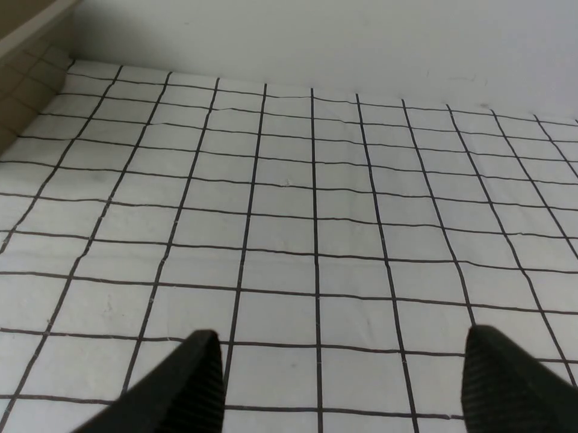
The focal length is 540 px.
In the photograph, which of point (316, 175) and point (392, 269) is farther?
point (316, 175)

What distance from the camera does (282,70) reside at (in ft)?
1.88

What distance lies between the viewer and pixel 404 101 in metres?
0.58

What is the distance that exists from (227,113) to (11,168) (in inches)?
7.36

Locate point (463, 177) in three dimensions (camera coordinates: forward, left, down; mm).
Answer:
(467, -152, -34)

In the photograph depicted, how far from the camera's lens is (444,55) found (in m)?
0.55

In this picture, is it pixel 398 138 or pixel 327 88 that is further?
pixel 327 88

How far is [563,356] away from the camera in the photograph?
12.28 inches

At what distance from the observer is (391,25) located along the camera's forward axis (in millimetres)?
539

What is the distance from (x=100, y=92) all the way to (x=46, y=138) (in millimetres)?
92

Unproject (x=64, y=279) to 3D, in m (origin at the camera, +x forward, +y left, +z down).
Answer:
(0.330, 0.131, 0.037)

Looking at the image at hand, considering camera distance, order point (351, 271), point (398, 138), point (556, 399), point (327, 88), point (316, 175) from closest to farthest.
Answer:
point (556, 399) → point (351, 271) → point (316, 175) → point (398, 138) → point (327, 88)

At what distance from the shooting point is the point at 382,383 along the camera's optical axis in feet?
0.94

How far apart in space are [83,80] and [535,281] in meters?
0.44

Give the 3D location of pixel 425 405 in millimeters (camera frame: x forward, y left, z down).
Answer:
(279, -71, 98)

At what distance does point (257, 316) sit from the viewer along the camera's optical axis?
1.046ft

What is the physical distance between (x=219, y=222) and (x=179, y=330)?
10.0 cm

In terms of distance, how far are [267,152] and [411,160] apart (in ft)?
0.42

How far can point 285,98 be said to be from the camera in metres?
0.56

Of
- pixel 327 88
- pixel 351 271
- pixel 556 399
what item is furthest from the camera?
pixel 327 88

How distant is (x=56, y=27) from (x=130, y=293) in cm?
26.1

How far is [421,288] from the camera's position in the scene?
1.144 feet

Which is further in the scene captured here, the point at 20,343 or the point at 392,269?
the point at 392,269
